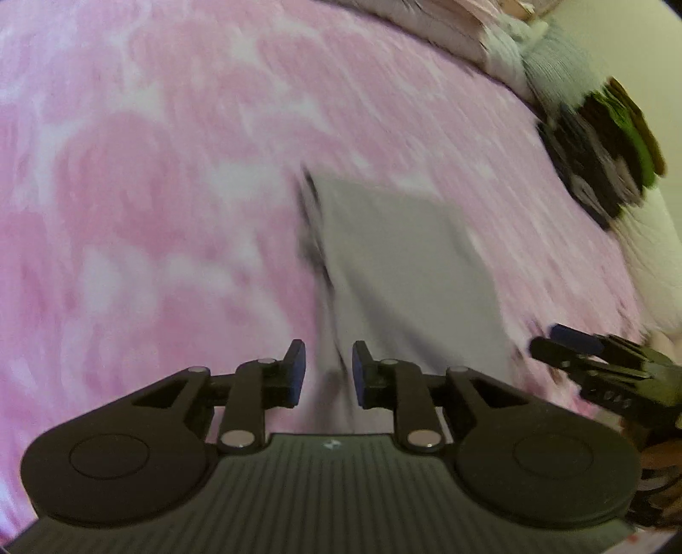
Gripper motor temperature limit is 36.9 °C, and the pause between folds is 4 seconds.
Operator: Determine whether the pink rose-patterned blanket seen at <171, 171> is positioned at a distance of less than 10 centimeters from the camera. True or false?
Robot: false
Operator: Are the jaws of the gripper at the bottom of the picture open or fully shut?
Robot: slightly open
Operator: How far does the point at <378, 201> lie from the point of view of this shot, in cm?
Robot: 27.4 centimeters
Operator: camera to the point at <97, 240> longer than camera to the grey garment seen at <405, 273>? True or false?
Robot: false
Operator: the point at <477, 45> further from lens than the point at <306, 233>
True or false?
Robot: true
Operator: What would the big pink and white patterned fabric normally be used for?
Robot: covering a bed
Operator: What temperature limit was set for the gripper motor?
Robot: 36.9 °C
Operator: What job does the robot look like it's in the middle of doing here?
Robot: folding laundry
